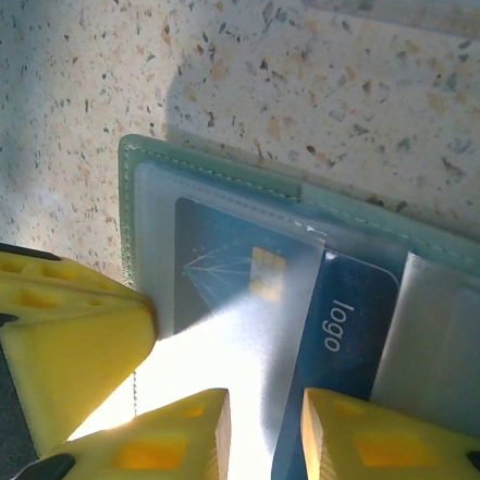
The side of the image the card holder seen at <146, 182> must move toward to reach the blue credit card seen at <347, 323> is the right.
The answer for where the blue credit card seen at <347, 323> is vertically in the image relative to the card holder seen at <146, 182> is down.
